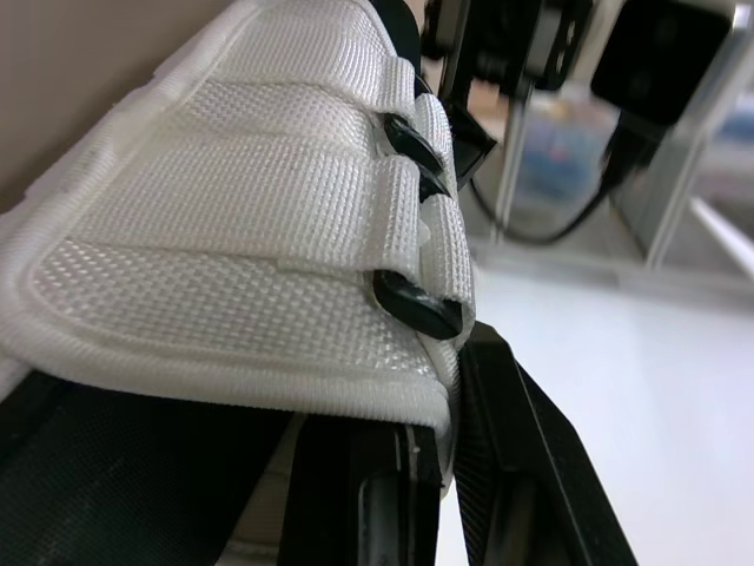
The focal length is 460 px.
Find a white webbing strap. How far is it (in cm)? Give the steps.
Pixel: (271, 197)
Opposite edges: (113, 181), (417, 216)
Size in the image = sqrt((417 - 113)**2 + (216 - 181)**2) = 306 px
Actual size ~ 4.8 cm
Depth = focal length * actual size / size in the image = 460 * 4.8 / 306 = 7.2 cm
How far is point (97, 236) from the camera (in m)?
0.066
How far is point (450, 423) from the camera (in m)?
0.065
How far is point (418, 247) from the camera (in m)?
0.068
